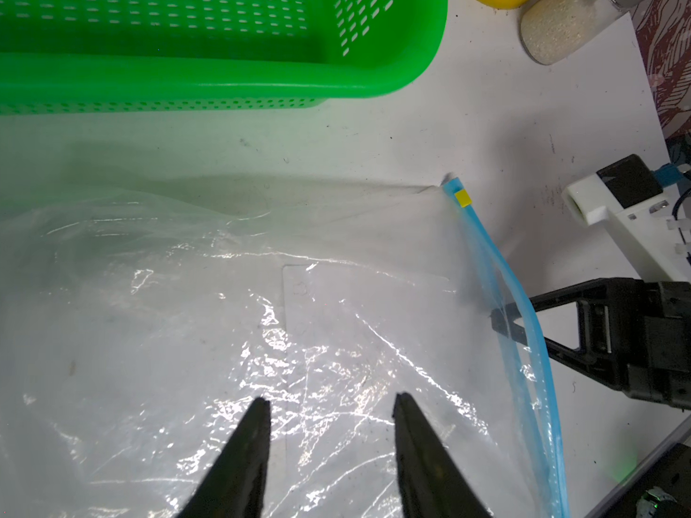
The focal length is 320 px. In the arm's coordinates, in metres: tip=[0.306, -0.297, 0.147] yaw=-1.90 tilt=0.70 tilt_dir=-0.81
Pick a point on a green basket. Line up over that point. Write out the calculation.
Green basket: at (10, 34)
Spot straight below the gripper: (258, 335)
Gap right in the image: about -0.150 m
Gap up in the image: about 0.169 m
Image right, in the arm's axes = (cos(yaw), sin(yaw)) = (cos(-1.90), sin(-1.90)) = (-0.323, -0.946)
Image up, in the arm's axes = (-sin(yaw), cos(yaw)) = (0.946, -0.323)
Move = gap right * image right + gap up * image up = -0.150 * (-0.323, -0.946) + 0.169 * (0.946, -0.323) = (0.208, 0.087) m
Target = tip + move = (0.306, -0.297) + (0.208, 0.087) = (0.514, -0.210) m
Length of the move = sqrt(0.208^2 + 0.087^2) = 0.225 m
Lined up before moving (within 0.02 m)? 0.225 >= 0.02, so no
